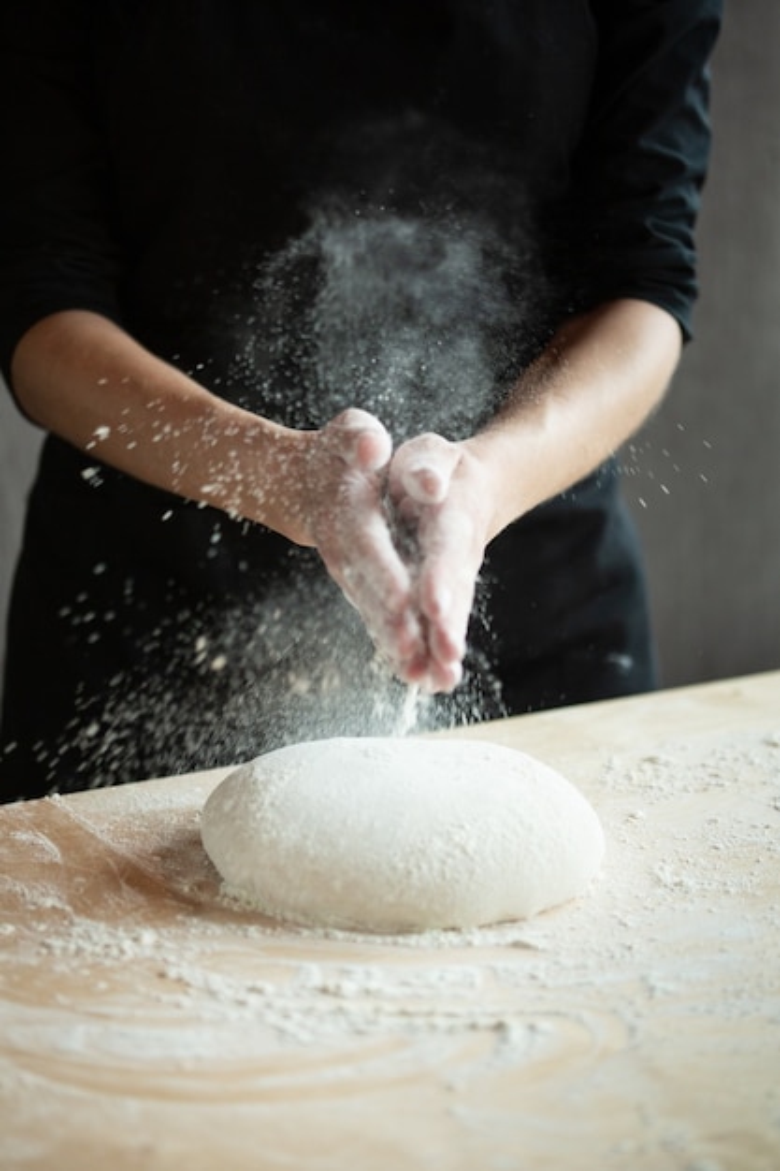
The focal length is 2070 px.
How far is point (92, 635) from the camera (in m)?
1.561
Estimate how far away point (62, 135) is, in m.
1.549
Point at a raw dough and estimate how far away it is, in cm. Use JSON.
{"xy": [399, 835], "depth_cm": 117.8}
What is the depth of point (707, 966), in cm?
111.3
